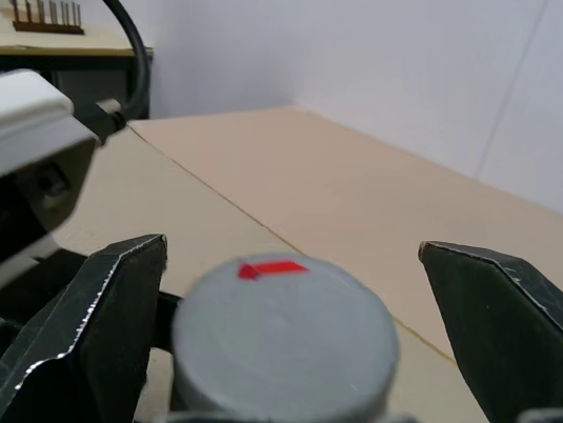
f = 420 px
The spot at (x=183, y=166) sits 54.0 centimeters from the camera.
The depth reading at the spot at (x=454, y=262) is 9.0 centimeters.
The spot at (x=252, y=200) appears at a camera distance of 48.2 centimeters.
